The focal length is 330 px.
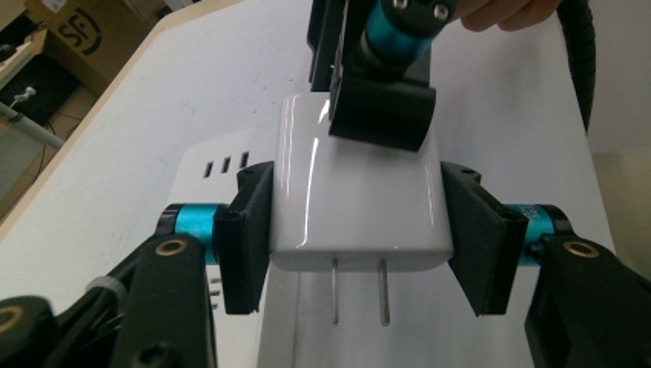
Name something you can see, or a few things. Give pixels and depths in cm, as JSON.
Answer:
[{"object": "white USB charger", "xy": [356, 200], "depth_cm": 8.0}]

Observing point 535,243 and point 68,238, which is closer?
point 535,243

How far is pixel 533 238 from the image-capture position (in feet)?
0.232

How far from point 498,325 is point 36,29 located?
8.553 ft

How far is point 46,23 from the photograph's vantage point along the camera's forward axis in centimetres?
187.1

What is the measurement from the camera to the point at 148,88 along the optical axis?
416 mm

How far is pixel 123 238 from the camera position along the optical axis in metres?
0.267

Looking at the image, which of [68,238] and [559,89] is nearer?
[559,89]

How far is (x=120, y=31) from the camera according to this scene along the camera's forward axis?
87.22 inches

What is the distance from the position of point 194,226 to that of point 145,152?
0.987 ft

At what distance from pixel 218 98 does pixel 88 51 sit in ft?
7.633

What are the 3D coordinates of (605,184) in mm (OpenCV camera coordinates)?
(138, 0, 163)

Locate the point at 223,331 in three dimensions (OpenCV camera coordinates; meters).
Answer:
(-0.046, 0.067, 0.149)

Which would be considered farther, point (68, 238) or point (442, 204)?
point (68, 238)

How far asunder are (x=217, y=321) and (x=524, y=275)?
13.5 cm

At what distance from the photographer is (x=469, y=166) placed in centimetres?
17.8

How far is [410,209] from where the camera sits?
8.0 cm

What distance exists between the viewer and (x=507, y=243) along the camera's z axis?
64mm
